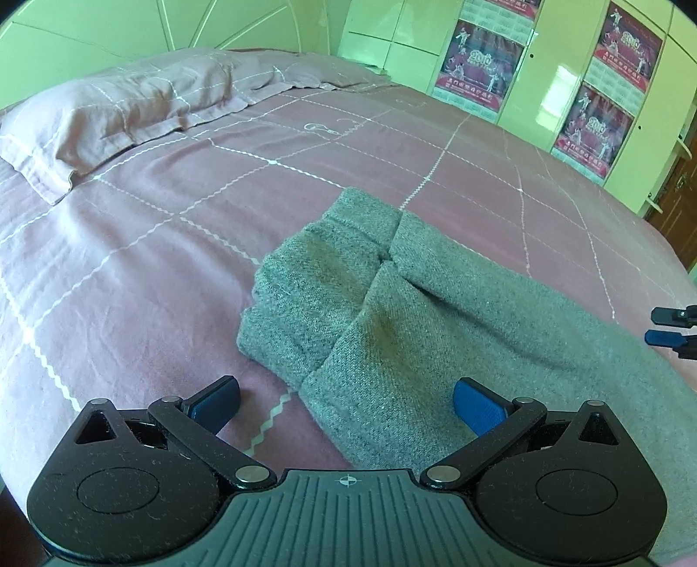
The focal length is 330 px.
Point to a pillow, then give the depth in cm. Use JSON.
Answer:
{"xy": [109, 118], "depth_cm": 27.2}

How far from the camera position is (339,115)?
523 millimetres

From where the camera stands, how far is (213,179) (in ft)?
0.925

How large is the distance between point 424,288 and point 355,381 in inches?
3.21

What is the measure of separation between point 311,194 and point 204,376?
211mm

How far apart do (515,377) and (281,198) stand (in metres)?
0.239

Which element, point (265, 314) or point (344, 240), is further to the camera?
point (344, 240)

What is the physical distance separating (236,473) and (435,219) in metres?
0.322

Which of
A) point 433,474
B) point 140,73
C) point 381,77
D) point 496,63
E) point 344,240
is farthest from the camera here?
point 496,63

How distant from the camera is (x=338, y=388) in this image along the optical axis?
12.1 cm

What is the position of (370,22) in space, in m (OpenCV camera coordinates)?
(0.127, -1.567, 1.322)

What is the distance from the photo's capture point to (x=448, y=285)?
0.180m

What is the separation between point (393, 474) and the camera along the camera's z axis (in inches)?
2.50

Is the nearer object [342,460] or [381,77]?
[342,460]

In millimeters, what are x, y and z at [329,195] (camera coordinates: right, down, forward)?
(-18, -106, 307)

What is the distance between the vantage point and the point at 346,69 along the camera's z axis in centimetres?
92.7

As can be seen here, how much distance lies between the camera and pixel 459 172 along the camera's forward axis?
459 mm

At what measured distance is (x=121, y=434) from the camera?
6.5 cm

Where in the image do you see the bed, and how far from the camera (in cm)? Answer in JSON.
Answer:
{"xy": [131, 262], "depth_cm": 18.0}
